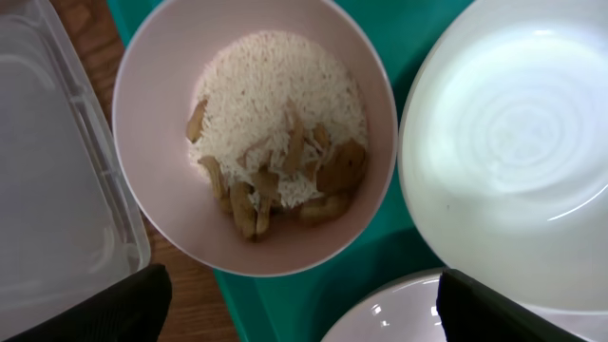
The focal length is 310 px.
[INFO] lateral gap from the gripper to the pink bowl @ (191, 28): 4.8 cm to the left
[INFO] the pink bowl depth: 13.3 cm
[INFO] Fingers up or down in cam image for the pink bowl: up
